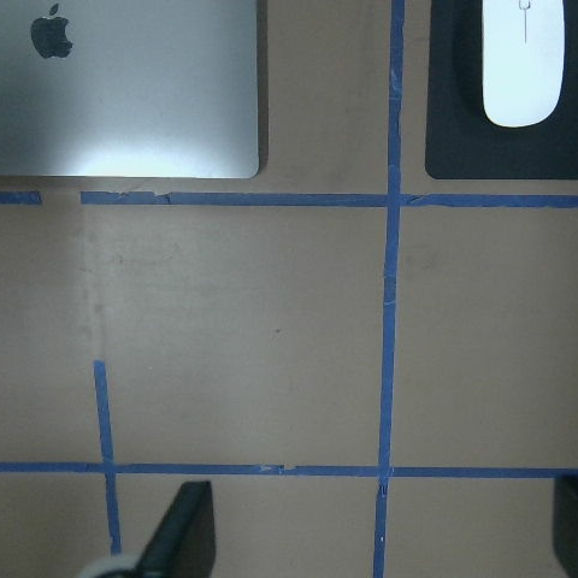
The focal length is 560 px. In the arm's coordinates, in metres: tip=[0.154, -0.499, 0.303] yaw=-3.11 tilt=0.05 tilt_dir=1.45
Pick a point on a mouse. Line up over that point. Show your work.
Mouse: pixel (524, 30)
Going straight down, the gripper lands at: (356, 299)
Offset right in the image ≈ 0.120 m
Offset up in the image ≈ 0.198 m
Image right, in the arm's axes = (cos(yaw), sin(yaw)) = (cos(-3.11), sin(-3.11)) = (-1.000, -0.032)
Image up, in the arm's axes = (-sin(yaw), cos(yaw)) = (0.032, -1.000)
Move = offset right × image right + offset up × image up = 0.120 × (-1.000, -0.032) + 0.198 × (0.032, -1.000) = (-0.114, -0.202) m
Goal = tip + move = (0.154, -0.499) + (-0.114, -0.202) = (0.040, -0.701) m
Distance to move = √((-0.114)² + (-0.202)²) = 0.232 m
Lined up to begin with (within 0.02 m)? 0.232 ≥ 0.02, so no
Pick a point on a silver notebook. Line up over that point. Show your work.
Silver notebook: pixel (72, 87)
Going straight down, the gripper lands at: (356, 299)
Offset right in the image ≈ -0.212 m
Offset up in the image ≈ 0.170 m
Image right, in the arm's axes = (cos(yaw), sin(yaw)) = (cos(-3.11), sin(-3.11)) = (-1.000, -0.032)
Image up, in the arm's axes = (-sin(yaw), cos(yaw)) = (0.032, -1.000)
Move = offset right × image right + offset up × image up = -0.212 × (-1.000, -0.032) + 0.170 × (0.032, -1.000) = (0.217, -0.163) m
Goal = tip + move = (0.154, -0.499) + (0.217, -0.163) = (0.371, -0.662) m
Distance to move = √(0.217² + (-0.163)²) = 0.271 m
Lined up to begin with (within 0.02 m)? 0.271 ≥ 0.02, so no
